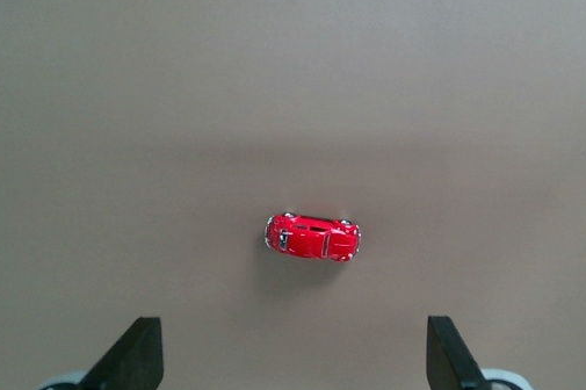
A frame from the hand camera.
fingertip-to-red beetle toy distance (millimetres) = 349
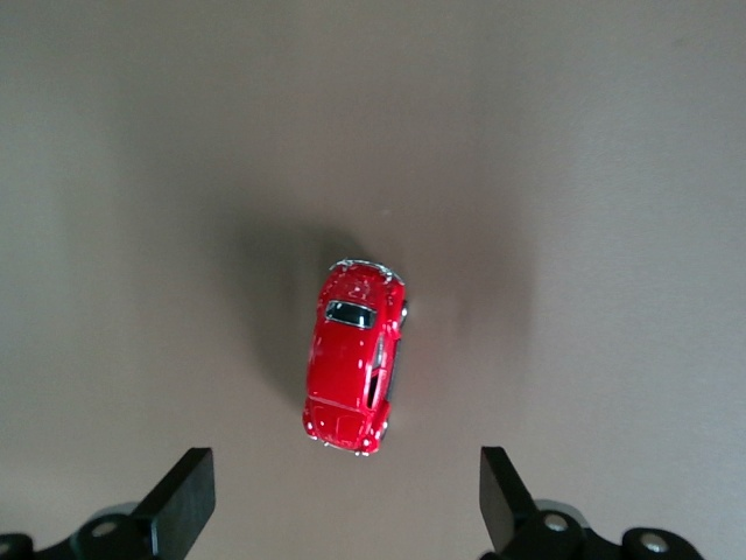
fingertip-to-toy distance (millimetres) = 56
